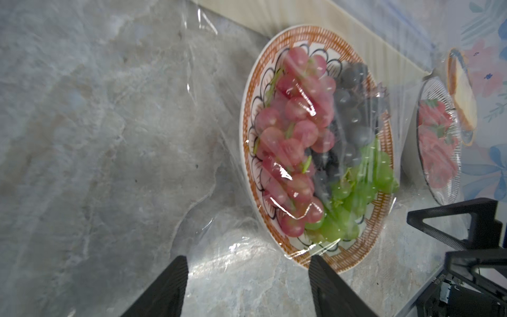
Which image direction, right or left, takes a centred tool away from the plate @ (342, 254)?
left
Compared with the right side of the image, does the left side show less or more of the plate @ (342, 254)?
less
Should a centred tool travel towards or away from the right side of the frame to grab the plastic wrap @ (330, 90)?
towards
